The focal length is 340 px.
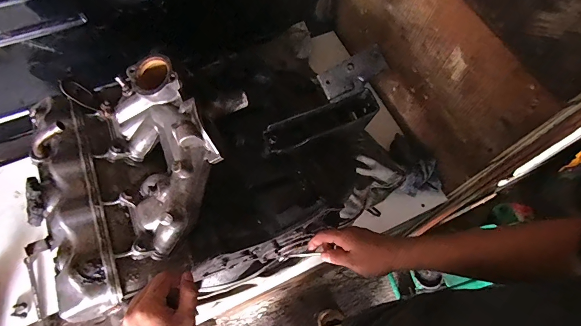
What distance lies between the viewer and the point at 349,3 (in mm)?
828

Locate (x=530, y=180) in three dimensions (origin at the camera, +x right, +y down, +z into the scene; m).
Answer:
(0.975, 0.073, 1.367)

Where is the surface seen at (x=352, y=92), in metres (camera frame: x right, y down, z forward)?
(0.101, -0.115, 0.550)

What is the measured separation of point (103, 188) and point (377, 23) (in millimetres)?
640

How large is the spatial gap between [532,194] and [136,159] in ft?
5.005

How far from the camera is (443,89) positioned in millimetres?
644

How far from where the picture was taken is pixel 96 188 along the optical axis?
44.9 centimetres

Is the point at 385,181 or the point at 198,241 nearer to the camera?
the point at 198,241

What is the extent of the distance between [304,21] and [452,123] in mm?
428

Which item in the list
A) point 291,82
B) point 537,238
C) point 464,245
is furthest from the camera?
point 291,82

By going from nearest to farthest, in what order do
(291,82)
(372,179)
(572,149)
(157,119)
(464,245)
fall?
(464,245)
(157,119)
(291,82)
(372,179)
(572,149)

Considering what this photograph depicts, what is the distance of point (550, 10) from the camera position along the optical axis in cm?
41.9

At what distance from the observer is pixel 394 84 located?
0.786 m

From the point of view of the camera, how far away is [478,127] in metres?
0.607

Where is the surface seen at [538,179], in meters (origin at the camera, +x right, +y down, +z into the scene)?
(0.992, 0.064, 1.351)

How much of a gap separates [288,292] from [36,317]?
32.30 inches

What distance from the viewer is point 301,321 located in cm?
125.5

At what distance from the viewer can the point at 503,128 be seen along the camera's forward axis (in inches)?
21.51

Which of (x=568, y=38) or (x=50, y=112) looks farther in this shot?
(x=50, y=112)

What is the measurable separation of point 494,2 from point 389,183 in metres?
0.378

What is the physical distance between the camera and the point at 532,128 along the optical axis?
519 millimetres

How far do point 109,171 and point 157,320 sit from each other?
0.714 feet
